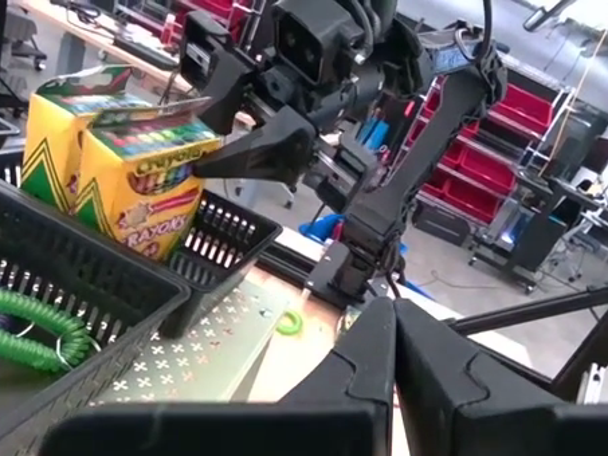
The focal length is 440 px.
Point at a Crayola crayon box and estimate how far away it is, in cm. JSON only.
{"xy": [142, 141], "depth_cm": 25.0}
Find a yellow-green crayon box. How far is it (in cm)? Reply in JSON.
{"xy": [71, 98], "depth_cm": 24.0}
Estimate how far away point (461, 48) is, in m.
0.534
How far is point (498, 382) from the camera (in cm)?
6.3
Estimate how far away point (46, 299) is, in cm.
23.2
